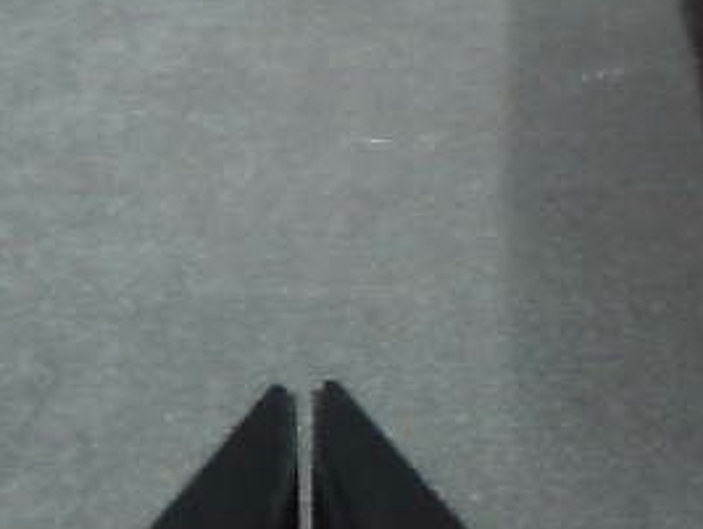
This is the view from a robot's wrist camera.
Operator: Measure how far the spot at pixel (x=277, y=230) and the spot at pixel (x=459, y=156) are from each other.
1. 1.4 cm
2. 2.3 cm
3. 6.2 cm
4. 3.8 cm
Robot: 3
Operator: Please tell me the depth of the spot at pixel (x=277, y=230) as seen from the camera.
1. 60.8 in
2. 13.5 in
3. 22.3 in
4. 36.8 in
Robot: 2
